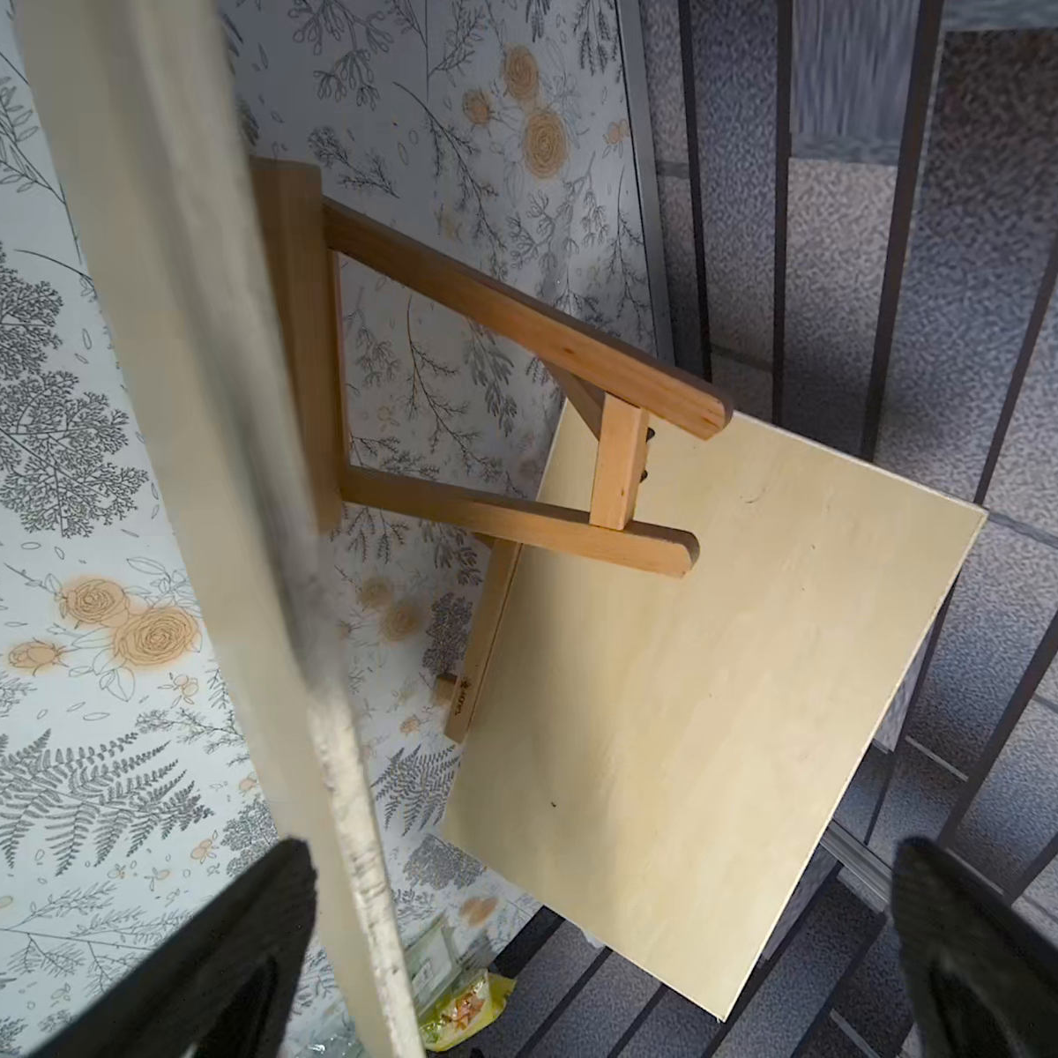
length the board located at (x=679, y=711) please
A. 17.4 inches
B. 54.0 inches
C. 30.6 inches
=> A
The board located at (x=679, y=711) — how wide is it in reality?
A. 11.5 inches
B. 7.6 inches
C. 17.5 inches
=> A
what's the real distance the small light-wood easel located at (x=620, y=387) to the board located at (x=679, y=711)
A. 21.8 inches
B. 11.4 inches
=> B
Range to the board located at (x=679, y=711)?
A. 9.1 inches
B. 37.5 inches
C. 18.5 inches
D. 4.5 inches
=> C
